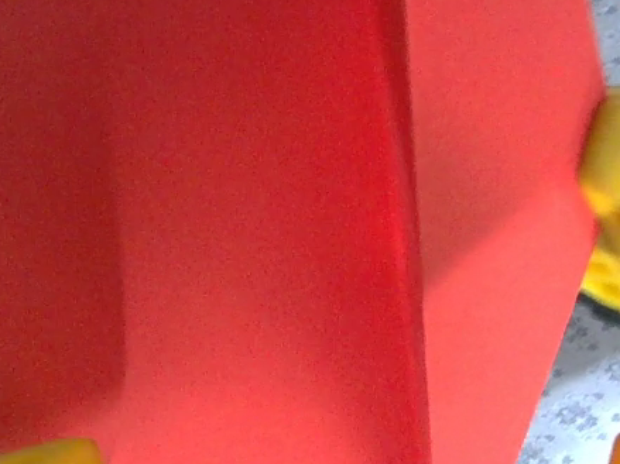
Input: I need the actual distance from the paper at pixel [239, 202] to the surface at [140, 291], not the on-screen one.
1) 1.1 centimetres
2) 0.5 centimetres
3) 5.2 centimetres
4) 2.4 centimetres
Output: 4)
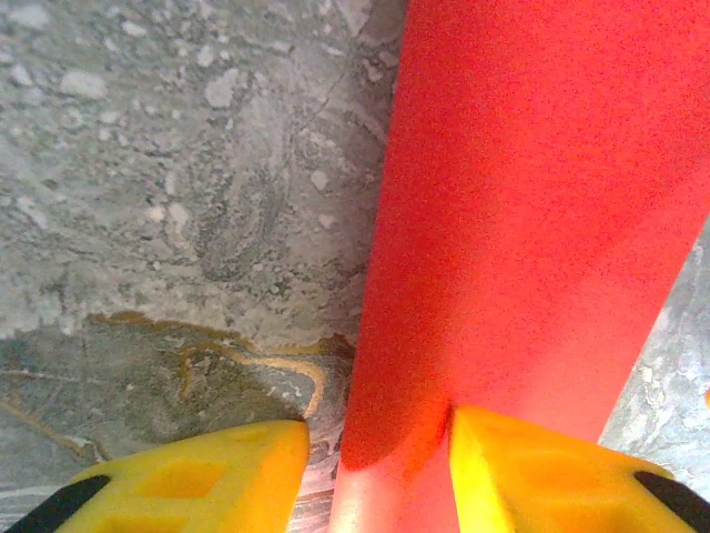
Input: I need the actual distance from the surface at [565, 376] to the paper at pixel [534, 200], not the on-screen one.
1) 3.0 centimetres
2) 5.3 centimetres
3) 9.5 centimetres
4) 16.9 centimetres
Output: 2)
